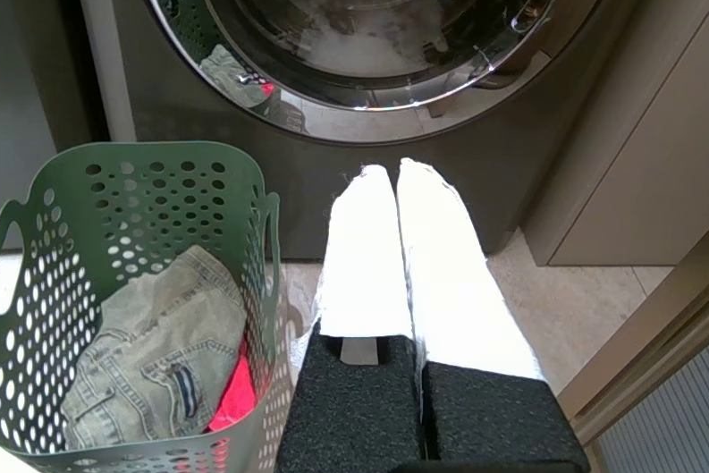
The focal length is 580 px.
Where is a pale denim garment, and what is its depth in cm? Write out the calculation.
Pixel: (159, 357)
Edge pixels: (98, 332), (225, 387)
Size in the image = √((225 − 98)² + (387 − 332)²) = 138 px
Physical size ≈ 19.2 cm
Depth = focal length × physical size / size in the image = 580 × 19.2 / 138 = 80.7 cm
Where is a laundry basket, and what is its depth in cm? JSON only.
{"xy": [131, 200], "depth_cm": 82.4}
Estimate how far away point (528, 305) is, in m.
1.095
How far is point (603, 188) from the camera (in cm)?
98.7
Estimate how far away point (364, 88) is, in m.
0.805
